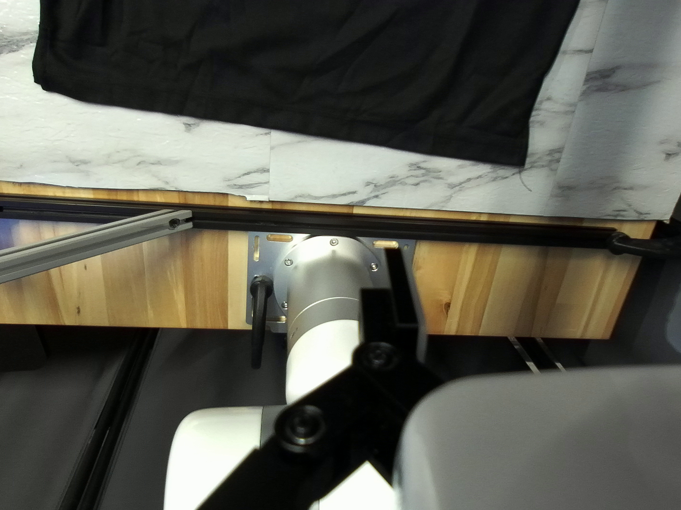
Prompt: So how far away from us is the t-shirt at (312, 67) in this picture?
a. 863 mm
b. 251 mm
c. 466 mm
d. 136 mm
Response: c

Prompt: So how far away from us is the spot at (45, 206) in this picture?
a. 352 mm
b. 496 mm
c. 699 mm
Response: b

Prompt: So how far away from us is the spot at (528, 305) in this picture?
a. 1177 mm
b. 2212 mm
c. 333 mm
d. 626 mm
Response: d

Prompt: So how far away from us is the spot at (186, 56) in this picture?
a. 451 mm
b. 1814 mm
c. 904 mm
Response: a

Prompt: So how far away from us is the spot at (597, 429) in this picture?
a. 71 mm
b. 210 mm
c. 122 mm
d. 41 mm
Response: a

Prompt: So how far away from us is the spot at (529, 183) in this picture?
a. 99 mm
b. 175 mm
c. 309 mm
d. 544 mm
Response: d

